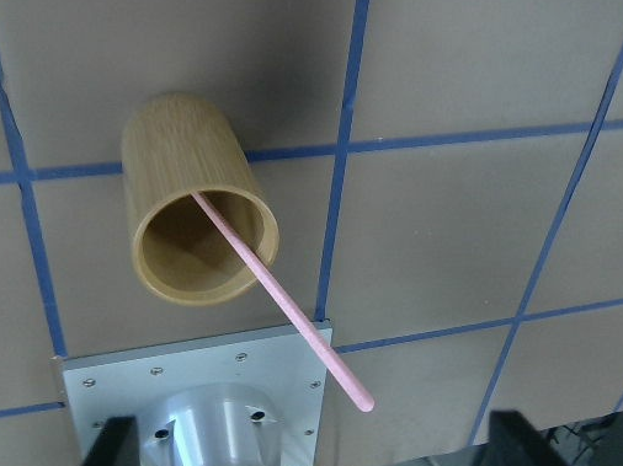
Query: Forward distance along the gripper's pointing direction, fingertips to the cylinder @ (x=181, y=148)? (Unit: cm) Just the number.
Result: 17.9
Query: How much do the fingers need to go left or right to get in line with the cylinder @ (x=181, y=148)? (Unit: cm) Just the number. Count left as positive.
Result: 6.2
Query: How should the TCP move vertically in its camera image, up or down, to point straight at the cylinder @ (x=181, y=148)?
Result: up
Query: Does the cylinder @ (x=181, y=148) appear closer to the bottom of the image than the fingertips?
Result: no
